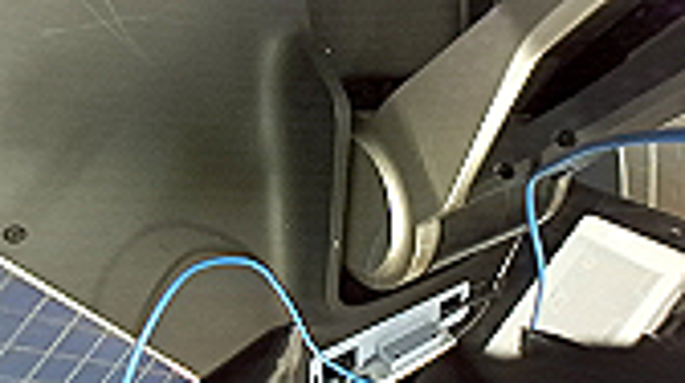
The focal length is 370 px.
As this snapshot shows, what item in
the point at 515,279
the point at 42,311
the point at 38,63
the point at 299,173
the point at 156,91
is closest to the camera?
the point at 38,63

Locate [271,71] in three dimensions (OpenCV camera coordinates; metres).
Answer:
(-0.042, -0.082, 0.229)

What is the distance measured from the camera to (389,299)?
327 millimetres

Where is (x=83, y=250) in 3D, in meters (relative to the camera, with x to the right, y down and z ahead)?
(-0.143, 0.028, 0.204)

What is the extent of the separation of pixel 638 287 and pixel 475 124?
2.739ft

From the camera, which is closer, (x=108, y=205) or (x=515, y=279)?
(x=108, y=205)

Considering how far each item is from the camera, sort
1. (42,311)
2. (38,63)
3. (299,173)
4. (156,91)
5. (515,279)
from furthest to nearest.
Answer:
(515,279) → (42,311) → (299,173) → (156,91) → (38,63)

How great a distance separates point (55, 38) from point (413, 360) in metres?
0.374

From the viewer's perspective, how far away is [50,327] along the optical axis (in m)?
0.520

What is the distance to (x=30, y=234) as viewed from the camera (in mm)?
189

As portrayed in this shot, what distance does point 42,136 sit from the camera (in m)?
0.181

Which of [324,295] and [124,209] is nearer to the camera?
[124,209]

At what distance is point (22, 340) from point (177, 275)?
45.3cm

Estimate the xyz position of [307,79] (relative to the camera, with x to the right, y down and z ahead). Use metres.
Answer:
(-0.018, -0.075, 0.225)

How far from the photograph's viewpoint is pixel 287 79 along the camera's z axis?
9.06 inches

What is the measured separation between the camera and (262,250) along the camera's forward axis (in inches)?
10.51

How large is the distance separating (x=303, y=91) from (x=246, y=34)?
4.7 centimetres

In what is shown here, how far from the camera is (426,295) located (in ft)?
1.313

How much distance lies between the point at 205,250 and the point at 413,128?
15.5 centimetres

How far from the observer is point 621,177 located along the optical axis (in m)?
1.556

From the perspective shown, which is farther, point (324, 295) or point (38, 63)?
point (324, 295)

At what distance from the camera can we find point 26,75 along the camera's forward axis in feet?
0.564

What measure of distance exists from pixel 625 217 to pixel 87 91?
1011mm
